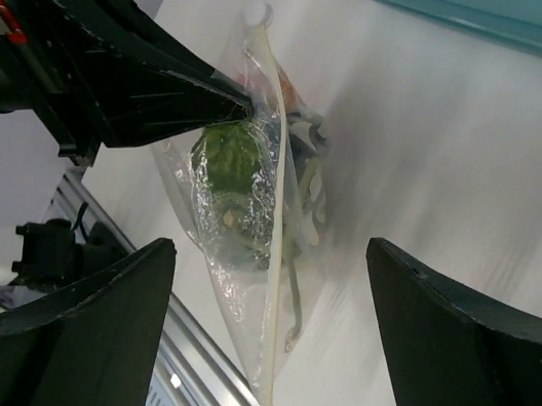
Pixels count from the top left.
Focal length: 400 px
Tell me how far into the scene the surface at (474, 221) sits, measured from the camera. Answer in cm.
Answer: 31.4 centimeters.
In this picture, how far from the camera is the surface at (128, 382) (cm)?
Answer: 10.6 centimeters.
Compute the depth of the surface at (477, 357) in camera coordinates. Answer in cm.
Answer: 7.0 centimeters.
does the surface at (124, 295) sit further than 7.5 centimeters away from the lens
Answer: Yes.
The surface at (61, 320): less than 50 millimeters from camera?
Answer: No.
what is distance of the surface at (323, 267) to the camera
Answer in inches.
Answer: 15.4 inches.
